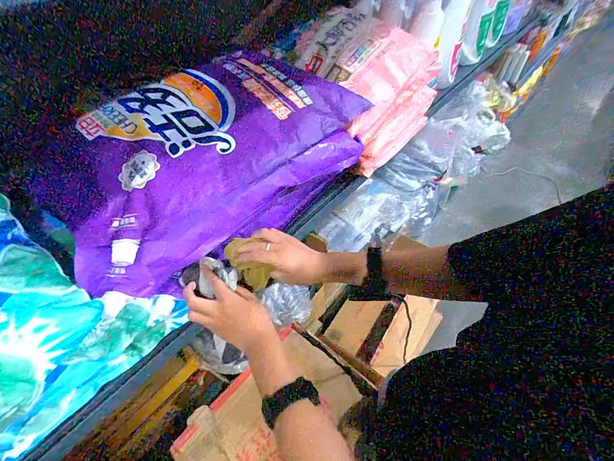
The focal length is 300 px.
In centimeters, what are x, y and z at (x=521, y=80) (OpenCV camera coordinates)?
(129.2, -90.4, 182.2)

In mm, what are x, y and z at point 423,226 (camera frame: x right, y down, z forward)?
(575, -21, 1490)

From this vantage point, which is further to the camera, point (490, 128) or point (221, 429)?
point (490, 128)

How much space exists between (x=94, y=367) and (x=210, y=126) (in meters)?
0.38

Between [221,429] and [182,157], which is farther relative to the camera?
[221,429]

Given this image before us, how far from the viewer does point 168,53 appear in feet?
1.56

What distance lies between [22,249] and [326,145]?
460 millimetres

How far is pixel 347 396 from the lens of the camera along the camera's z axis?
1.967ft

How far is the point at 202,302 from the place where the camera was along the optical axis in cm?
42.4

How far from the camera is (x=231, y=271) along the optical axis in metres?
0.45

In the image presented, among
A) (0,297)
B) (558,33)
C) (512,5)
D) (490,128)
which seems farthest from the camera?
(558,33)

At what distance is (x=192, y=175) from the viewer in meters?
0.41

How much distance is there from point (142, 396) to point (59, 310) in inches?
16.82

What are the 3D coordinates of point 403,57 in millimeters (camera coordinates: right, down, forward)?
(210, -377, 658)

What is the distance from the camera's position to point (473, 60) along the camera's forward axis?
1074 millimetres

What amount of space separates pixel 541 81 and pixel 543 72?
6.9 cm

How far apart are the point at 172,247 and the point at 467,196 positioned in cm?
178.0

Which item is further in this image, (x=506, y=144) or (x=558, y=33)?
(x=558, y=33)

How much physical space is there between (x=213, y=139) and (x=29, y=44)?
25.9 cm

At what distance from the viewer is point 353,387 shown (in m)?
0.60

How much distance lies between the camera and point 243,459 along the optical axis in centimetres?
54.4

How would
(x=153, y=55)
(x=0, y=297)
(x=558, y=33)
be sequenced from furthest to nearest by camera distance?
(x=558, y=33), (x=153, y=55), (x=0, y=297)

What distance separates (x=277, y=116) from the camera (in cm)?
50.8
